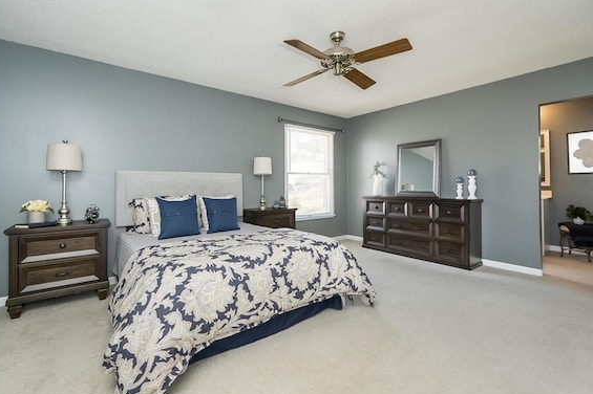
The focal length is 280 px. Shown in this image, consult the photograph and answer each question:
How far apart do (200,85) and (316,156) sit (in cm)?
264

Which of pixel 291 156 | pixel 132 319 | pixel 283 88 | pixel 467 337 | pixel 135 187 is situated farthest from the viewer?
pixel 291 156

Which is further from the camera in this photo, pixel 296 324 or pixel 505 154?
pixel 505 154

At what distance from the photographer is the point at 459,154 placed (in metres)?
4.59

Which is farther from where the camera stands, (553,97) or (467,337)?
(553,97)

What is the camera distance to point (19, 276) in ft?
8.35

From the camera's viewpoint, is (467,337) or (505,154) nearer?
(467,337)

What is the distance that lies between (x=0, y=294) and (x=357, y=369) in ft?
11.6

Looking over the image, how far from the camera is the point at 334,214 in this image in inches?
238

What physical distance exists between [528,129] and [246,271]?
4.24 meters

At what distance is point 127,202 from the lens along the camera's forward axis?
3471 mm

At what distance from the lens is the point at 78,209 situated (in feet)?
10.5

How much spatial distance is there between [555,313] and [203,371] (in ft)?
10.2

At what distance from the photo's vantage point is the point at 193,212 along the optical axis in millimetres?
3193

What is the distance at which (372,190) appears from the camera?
582 cm

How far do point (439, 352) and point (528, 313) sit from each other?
51.0 inches

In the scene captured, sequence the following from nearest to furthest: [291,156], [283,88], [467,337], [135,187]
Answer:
[467,337] < [135,187] < [283,88] < [291,156]

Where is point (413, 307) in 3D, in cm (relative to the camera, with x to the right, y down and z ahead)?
(113, 108, 281)

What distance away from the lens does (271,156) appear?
4957mm

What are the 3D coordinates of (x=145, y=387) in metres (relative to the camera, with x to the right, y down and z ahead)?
(-0.78, 0.98, 1.46)

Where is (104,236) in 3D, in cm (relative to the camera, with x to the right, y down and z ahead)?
(-205, 41, 296)

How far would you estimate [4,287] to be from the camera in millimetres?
2855

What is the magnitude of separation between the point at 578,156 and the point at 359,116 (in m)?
3.75
